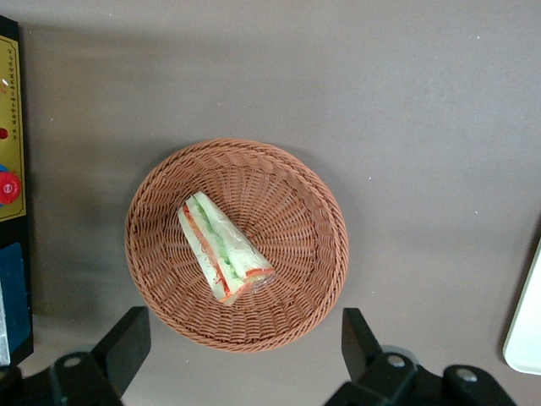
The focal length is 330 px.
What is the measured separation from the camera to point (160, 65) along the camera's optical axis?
1.395 ft

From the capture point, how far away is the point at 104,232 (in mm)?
487

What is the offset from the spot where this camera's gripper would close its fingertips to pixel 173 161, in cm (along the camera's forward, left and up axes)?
(23.6, 10.9, 10.9)

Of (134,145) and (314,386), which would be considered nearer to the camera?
(134,145)

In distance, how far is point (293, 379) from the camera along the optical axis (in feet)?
1.724

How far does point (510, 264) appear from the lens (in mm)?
453

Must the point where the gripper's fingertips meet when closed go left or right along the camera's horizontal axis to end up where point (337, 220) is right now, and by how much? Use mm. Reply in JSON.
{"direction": "right", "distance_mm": 92}

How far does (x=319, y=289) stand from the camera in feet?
1.444

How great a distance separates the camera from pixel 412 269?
0.466 metres

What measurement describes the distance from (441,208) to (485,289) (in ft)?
0.459

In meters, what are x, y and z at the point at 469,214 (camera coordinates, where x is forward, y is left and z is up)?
(0.441, -0.266, -0.009)

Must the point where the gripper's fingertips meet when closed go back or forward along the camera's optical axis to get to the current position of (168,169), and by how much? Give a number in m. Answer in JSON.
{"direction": "forward", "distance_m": 0.238}

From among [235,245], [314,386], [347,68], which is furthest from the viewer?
[314,386]

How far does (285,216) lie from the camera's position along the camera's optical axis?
0.445 m

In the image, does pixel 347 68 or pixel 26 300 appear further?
pixel 26 300

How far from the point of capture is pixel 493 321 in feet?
1.560

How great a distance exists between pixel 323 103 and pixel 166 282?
330mm

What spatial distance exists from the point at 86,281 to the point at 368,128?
0.477 metres

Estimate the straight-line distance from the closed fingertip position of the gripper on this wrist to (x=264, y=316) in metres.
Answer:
0.329

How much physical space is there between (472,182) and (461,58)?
15.5 centimetres

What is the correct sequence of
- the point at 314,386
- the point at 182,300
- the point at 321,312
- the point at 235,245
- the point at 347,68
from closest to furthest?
the point at 235,245
the point at 347,68
the point at 321,312
the point at 182,300
the point at 314,386

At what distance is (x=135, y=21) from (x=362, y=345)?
463 millimetres

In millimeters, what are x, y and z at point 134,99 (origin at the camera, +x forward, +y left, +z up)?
(438, 185, 145)

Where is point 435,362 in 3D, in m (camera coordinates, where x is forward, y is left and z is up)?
(0.499, -0.250, -0.237)

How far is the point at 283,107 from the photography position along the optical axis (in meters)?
0.426

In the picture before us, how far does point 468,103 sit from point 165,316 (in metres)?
0.487

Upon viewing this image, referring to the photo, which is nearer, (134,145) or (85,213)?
(134,145)
